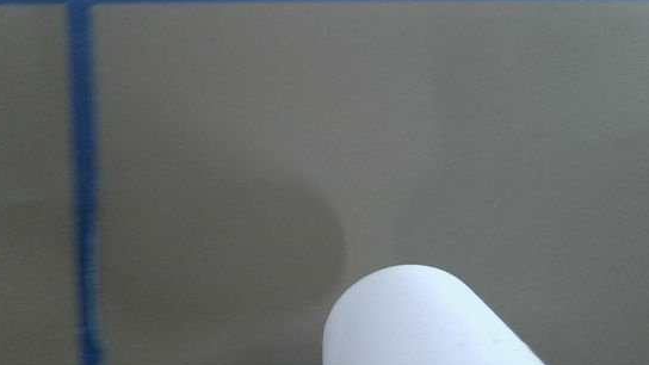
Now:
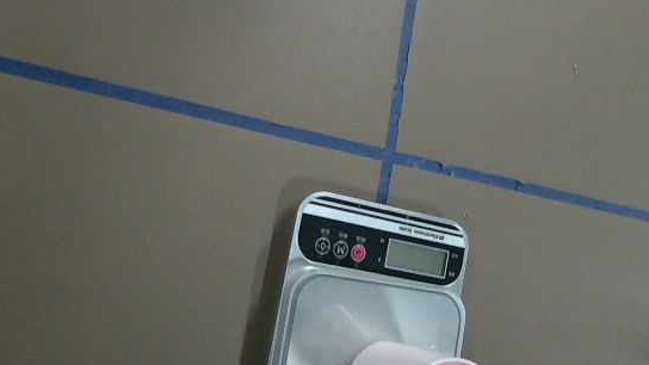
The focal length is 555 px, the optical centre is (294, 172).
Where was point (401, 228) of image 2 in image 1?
out of view
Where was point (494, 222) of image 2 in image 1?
out of view
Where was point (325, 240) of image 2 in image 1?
out of view
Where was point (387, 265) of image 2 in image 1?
out of view
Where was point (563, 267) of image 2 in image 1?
out of view
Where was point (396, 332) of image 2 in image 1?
out of view
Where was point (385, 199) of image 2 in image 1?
out of view
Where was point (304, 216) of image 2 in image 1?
out of view
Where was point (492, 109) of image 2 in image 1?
out of view
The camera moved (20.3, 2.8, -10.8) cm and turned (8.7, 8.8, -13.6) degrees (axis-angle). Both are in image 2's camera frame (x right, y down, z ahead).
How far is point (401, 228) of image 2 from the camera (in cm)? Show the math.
Same point in image 1: out of view, so can't triangulate
Depth by eye ≈ 42.6 cm
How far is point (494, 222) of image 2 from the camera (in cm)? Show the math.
Same point in image 1: out of view, so can't triangulate
Depth by eye ≈ 47.9 cm
